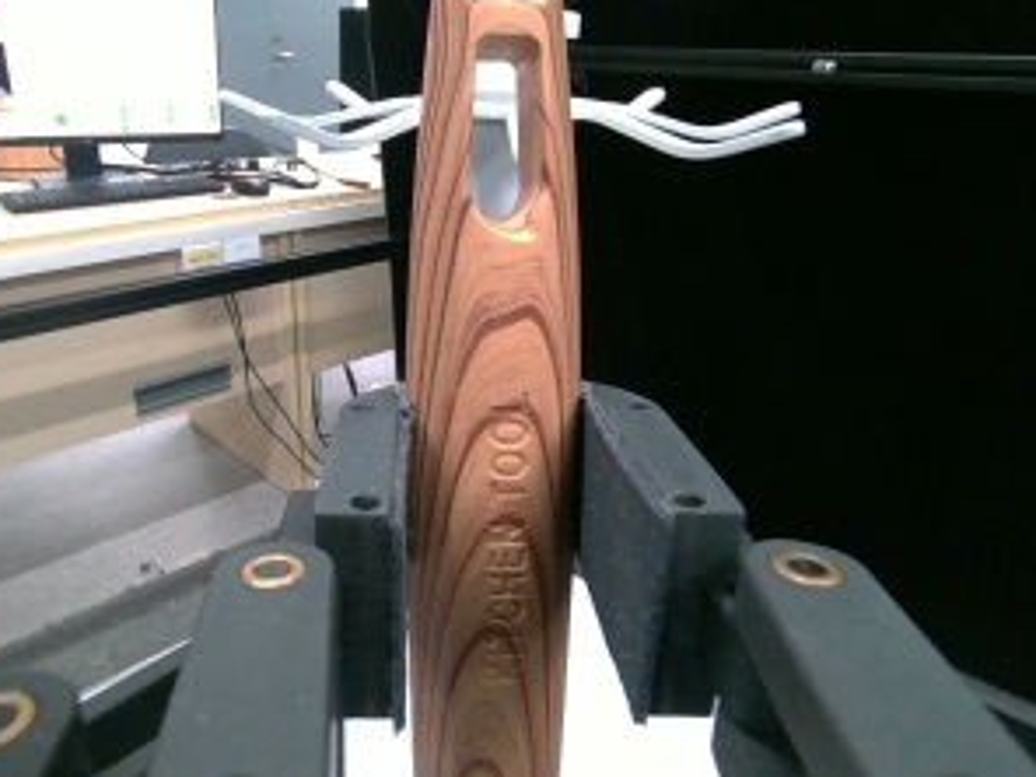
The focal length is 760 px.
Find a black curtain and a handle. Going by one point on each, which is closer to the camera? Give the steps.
Black curtain: at (897, 369), depth ≈ 102.8 cm
Handle: at (495, 421), depth ≈ 9.7 cm
Depths: 9.7 < 102.8
Closer to the camera: handle
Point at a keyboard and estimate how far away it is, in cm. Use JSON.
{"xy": [127, 187], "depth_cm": 161.9}
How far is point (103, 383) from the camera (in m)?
1.496
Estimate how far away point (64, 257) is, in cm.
131.5
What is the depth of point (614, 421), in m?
0.095
